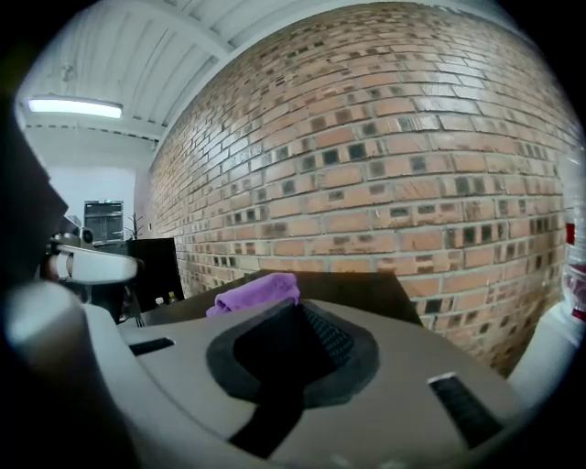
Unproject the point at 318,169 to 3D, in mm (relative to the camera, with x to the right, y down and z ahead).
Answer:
(68, -171, 369)

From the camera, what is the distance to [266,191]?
453 millimetres

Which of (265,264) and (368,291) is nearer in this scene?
(368,291)

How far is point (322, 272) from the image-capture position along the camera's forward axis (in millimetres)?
378

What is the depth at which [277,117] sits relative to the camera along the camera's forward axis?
418 millimetres

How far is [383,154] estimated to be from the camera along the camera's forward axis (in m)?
0.288

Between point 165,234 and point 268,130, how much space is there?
4.525 ft

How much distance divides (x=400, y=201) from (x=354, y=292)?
0.238m

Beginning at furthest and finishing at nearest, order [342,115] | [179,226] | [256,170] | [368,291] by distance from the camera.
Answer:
1. [179,226]
2. [256,170]
3. [342,115]
4. [368,291]

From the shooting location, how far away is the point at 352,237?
0.340 m

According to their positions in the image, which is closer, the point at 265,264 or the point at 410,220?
the point at 410,220

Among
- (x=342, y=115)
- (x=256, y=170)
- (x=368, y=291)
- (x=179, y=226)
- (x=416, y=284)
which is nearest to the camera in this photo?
(x=368, y=291)

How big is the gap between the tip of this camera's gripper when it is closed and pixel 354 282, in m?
0.234

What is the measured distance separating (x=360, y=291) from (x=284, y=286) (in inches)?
5.91

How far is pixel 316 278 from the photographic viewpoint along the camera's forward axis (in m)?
0.342

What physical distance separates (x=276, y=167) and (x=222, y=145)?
382 millimetres

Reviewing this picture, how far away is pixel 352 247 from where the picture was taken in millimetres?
342

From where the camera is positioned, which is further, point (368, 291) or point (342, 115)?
point (342, 115)

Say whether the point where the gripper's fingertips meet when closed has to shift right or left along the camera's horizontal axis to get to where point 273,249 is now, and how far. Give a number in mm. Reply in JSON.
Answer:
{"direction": "left", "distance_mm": 63}

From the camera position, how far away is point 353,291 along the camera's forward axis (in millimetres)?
241

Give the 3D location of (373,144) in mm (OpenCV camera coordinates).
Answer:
(205, -224, 296)

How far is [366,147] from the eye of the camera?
305mm

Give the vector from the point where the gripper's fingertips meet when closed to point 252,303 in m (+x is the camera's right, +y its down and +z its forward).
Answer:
(-0.047, 0.041, 0.054)

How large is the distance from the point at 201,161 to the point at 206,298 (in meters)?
0.762

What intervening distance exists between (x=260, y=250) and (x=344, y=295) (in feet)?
1.086

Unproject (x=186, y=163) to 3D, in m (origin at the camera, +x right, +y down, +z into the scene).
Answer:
(-0.761, -0.472, 0.770)

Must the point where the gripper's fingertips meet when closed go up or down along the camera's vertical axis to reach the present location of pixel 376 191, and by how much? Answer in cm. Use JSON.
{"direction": "up", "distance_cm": 14.8}
